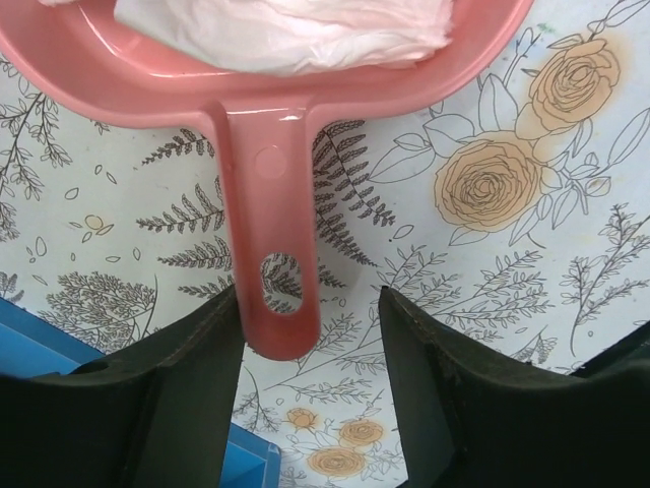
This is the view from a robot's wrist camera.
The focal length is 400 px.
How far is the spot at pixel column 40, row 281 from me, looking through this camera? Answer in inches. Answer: 7.4 inches
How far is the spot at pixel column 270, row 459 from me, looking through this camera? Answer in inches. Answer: 10.0 inches
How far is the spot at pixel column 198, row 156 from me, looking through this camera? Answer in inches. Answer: 5.8 inches
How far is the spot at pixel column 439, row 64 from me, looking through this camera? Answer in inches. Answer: 4.2 inches
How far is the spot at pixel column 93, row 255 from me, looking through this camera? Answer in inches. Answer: 7.0 inches
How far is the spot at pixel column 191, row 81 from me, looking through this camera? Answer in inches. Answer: 4.7 inches
